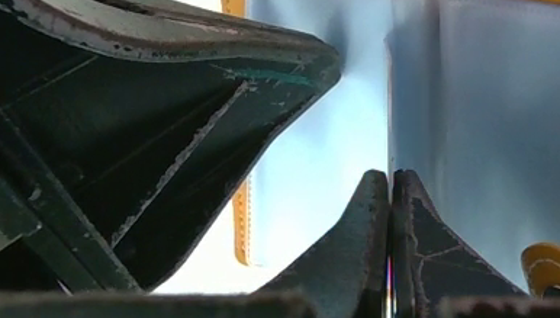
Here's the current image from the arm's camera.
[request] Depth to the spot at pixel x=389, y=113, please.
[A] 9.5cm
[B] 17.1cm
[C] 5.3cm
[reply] B
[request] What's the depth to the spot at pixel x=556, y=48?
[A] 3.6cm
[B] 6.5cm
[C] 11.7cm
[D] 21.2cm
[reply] C
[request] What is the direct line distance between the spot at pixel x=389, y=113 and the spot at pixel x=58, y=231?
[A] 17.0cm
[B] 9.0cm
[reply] B
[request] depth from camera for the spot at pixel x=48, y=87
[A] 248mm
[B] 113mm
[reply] B
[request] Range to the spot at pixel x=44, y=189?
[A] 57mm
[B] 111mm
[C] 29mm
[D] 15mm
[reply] B
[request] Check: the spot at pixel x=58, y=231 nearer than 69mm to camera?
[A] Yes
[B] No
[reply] B
